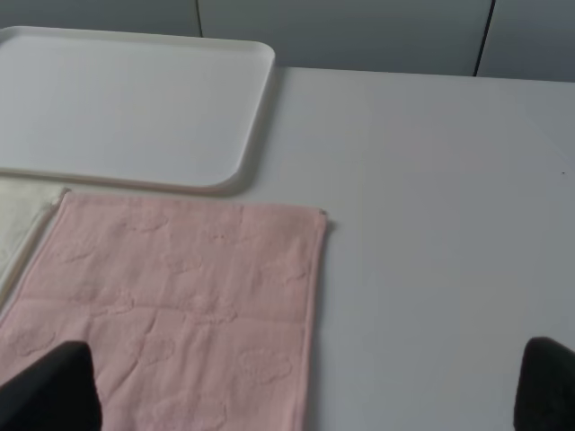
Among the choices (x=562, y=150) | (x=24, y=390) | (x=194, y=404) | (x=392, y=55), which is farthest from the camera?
(x=392, y=55)

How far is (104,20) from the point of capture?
76.4 centimetres

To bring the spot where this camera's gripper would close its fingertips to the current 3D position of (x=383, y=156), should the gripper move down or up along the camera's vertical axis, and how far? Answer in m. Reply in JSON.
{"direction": "up", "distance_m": 0.088}

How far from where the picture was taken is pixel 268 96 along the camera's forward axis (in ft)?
1.925

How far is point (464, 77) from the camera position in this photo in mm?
608

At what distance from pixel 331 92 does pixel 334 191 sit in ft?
0.479

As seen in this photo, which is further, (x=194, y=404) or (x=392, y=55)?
(x=392, y=55)

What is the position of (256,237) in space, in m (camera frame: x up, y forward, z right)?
(-0.017, 0.460, -0.028)

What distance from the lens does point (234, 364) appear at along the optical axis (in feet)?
1.265

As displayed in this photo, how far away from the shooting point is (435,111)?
570 mm

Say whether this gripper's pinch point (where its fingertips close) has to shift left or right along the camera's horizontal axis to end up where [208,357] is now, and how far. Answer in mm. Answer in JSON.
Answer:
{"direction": "left", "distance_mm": 60}

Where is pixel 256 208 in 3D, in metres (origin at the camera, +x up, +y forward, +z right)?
(0.007, 0.481, -0.029)

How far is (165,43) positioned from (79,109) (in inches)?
5.51

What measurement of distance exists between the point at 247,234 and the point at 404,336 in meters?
0.152

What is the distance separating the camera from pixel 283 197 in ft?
1.616

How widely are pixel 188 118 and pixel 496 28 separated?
39.8cm

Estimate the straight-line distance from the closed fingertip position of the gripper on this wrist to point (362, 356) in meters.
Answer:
0.286

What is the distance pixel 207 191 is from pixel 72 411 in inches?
15.35

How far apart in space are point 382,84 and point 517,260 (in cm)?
24.9

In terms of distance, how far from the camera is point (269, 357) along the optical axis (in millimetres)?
389

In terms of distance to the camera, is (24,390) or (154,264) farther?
(154,264)

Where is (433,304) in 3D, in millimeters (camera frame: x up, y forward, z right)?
(-67, 421, 110)

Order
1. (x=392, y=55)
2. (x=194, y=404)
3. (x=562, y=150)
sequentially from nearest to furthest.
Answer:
(x=194, y=404) < (x=562, y=150) < (x=392, y=55)

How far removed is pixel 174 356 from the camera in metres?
0.389

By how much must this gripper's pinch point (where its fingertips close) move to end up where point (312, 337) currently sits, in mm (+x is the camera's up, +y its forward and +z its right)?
(-58, 279, 14)

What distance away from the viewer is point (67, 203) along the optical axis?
48.9 centimetres

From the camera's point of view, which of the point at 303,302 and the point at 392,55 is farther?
the point at 392,55
